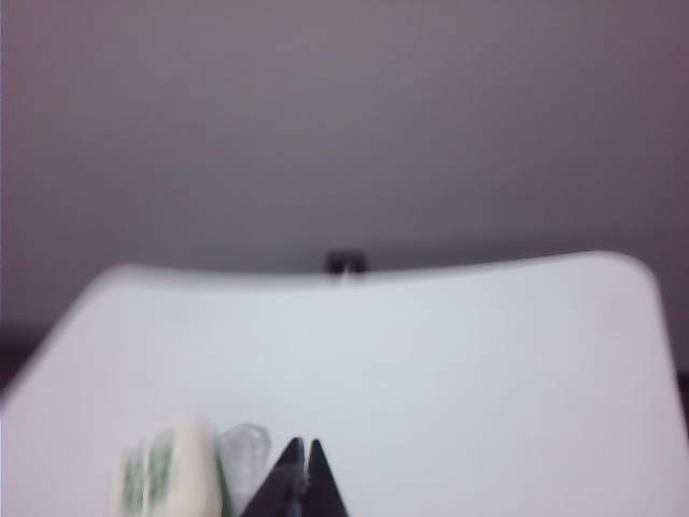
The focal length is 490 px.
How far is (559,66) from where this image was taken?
635 millimetres

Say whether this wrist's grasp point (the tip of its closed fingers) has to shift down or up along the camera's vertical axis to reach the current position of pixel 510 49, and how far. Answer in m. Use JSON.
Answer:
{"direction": "up", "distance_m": 0.307}

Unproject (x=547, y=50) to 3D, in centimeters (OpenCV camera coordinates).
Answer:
(25.0, -26.3, 62.6)

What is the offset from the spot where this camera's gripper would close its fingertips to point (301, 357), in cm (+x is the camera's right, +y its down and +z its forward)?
(-4.2, 6.7, 41.5)

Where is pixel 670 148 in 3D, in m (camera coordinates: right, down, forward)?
(0.437, -0.149, 0.672)

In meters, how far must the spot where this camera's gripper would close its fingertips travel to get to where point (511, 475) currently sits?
0.32

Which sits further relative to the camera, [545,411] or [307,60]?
[307,60]

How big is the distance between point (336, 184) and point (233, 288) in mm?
345

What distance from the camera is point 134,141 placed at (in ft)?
3.15

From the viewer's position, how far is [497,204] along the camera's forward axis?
830 mm

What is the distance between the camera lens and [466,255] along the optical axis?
94.4 cm

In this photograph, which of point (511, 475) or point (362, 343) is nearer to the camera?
point (511, 475)

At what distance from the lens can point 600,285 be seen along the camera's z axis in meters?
0.46

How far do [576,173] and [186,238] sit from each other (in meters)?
0.84

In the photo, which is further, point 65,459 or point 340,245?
point 340,245

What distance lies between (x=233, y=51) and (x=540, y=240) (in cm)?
59.9

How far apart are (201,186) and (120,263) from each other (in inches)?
18.26

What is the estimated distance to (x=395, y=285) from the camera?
546 millimetres

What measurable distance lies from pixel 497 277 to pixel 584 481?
21.4 centimetres

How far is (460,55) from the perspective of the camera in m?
0.66

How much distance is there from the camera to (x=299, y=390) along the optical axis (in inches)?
18.90

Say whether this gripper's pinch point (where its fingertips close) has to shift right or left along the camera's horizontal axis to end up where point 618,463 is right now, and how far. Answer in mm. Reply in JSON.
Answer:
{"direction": "right", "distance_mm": 198}

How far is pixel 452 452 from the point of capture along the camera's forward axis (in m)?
0.39

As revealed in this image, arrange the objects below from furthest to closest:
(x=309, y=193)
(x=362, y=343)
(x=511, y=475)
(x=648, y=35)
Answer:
(x=309, y=193) > (x=648, y=35) > (x=362, y=343) > (x=511, y=475)

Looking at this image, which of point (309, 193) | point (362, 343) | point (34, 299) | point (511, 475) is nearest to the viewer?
point (511, 475)

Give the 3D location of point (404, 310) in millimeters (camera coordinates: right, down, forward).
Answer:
(56, 57, 515)

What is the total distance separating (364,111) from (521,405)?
0.52 meters
